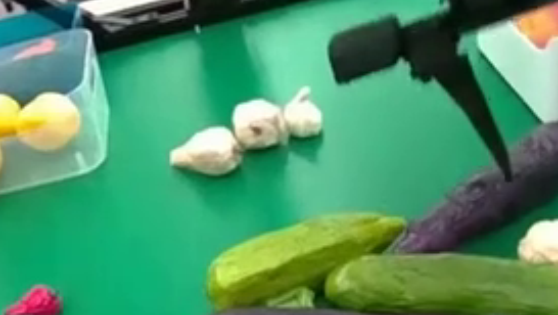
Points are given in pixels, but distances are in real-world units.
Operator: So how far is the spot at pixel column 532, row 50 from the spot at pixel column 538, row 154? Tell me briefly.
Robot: Just about 113 mm.
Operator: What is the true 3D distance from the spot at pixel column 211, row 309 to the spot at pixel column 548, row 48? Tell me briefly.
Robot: It comes to 297 mm.
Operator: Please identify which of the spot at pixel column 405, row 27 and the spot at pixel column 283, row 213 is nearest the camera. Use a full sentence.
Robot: The spot at pixel column 405, row 27 is nearer the lens.
